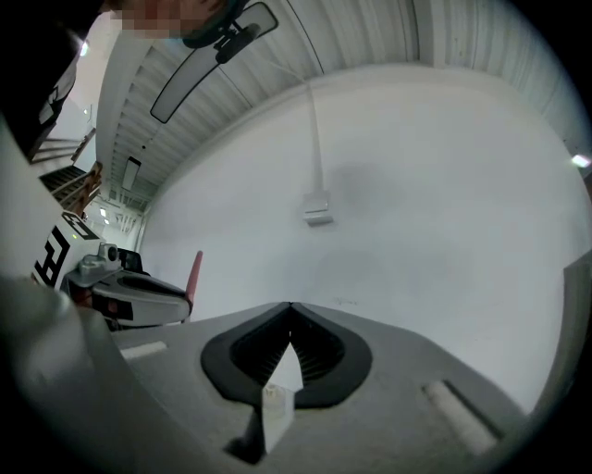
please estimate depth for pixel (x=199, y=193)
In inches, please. 34.4 in.
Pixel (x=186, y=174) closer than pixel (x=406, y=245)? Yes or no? No.
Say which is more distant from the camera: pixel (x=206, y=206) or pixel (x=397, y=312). Pixel (x=206, y=206).
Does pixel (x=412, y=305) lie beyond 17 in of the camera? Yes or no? No.
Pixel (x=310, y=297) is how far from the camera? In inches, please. 14.1 in.
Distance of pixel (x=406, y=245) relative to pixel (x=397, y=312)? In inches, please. 6.3 in.
